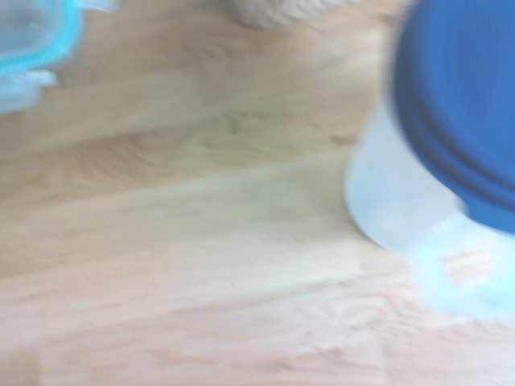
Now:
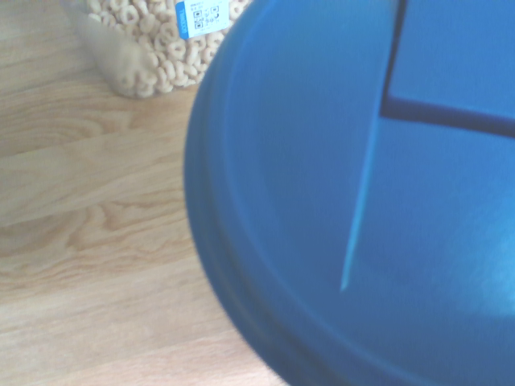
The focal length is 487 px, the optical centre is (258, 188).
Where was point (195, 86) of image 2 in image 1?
[301, 17]
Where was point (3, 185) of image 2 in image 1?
[148, 95]
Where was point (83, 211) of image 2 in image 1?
[211, 118]
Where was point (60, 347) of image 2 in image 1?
[198, 219]
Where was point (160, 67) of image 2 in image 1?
out of view
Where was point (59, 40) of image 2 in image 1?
out of view
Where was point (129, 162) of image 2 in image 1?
[246, 80]
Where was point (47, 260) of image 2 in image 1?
[185, 154]
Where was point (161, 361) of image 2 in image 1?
[274, 233]
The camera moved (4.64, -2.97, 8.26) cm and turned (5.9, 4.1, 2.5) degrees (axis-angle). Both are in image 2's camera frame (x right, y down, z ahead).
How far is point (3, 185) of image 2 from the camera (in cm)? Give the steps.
Match in image 1: (148, 95)
Lens distortion: small
Without the rotation = (148, 95) rotated by (-5.9, -4.1, -2.5) degrees = (110, 151)
Shift in x = 110 - 3 = 107 px
Pixels from centre = 110 - 258 = -148 px
Depth = (focal length * move right - pixels from centre * move ahead) / shift = (487 * 4.64 - (-148) * 8.26) / 107 = (2259.68 - (-1222.48)) / 107 = 3482.16 / 107 = 32.5 cm
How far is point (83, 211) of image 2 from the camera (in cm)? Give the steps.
Match in image 1: (211, 118)
Lens distortion: small
Without the rotation = (211, 118) rotated by (-5.9, -4.1, -2.5) degrees = (174, 171)
Shift in x = 174 - 83 = 91 px
Pixels from centre = 174 - 258 = -84 px
Depth = (focal length * move right - pixels from centre * move ahead) / shift = (487 * 4.64 - (-84) * 8.26) / 91 = (2259.68 - (-693.84)) / 91 = 2953.52 / 91 = 32.5 cm
